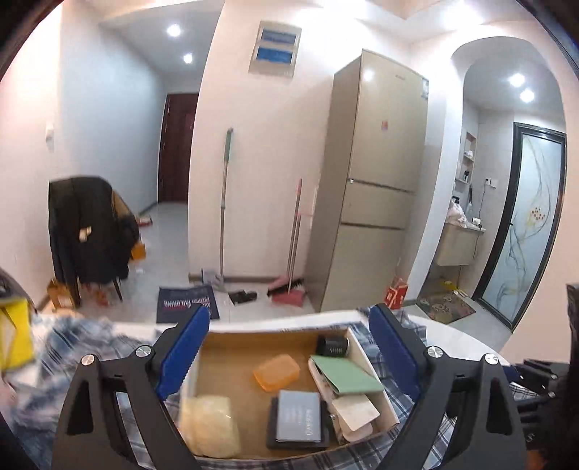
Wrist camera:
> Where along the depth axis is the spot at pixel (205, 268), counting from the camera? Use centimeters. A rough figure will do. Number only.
166
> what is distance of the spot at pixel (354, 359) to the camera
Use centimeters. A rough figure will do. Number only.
29
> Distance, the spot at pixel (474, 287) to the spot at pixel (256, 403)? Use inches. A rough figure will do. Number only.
108
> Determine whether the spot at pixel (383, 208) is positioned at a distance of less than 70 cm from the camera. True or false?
False
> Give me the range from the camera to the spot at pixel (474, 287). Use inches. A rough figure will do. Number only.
73
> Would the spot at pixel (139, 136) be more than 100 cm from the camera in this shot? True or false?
True
